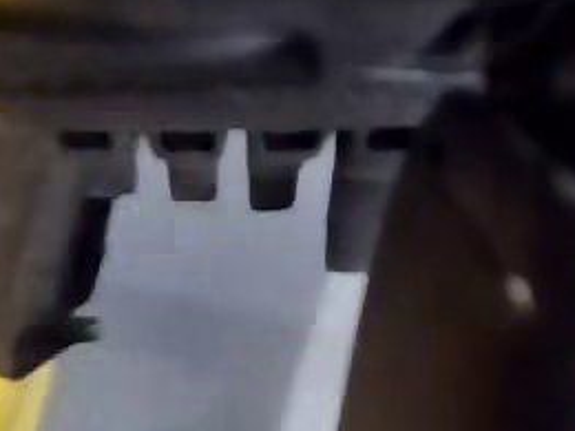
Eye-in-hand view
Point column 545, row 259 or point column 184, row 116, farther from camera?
Point column 184, row 116
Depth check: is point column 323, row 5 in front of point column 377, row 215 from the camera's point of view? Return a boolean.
True
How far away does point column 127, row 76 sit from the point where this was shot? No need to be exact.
Around 61 millimetres
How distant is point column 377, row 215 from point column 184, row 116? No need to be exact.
Around 47 millimetres
